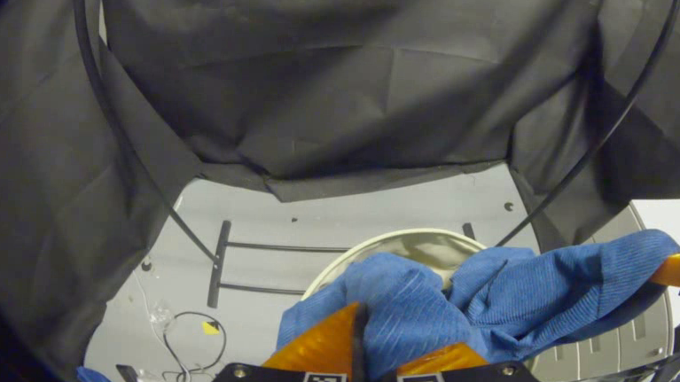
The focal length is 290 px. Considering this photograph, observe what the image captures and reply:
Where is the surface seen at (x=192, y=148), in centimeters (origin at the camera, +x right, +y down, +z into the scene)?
(-61.6, -18.1, 105.1)

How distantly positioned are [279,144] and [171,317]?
805mm

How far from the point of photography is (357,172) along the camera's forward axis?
116.0cm

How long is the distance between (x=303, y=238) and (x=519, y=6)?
47.06 inches

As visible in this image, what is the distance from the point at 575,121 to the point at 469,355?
1.427 m

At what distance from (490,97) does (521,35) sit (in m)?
0.319

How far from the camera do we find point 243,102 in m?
0.899

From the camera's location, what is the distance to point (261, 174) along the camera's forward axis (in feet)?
3.646

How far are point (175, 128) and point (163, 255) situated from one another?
552mm

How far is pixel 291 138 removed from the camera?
3.397 ft

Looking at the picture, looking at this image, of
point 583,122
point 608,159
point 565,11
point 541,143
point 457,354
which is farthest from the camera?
point 541,143

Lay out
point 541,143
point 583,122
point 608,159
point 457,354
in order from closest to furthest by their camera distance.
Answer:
point 457,354, point 608,159, point 583,122, point 541,143

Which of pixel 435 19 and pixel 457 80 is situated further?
pixel 457 80

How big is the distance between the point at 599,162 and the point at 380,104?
1038 millimetres

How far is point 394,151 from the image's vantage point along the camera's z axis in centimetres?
109.8

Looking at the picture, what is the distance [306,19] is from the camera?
27.02 inches

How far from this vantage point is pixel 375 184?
1.112 meters

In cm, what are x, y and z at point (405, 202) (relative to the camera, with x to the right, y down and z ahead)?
(25.2, 5.3, 107.3)

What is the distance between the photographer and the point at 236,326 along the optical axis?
0.708m

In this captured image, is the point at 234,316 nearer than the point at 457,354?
No

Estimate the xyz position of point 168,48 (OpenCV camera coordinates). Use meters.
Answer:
(-0.592, -0.502, 0.694)

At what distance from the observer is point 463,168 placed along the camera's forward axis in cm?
121.1

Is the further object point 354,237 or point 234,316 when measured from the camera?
point 354,237
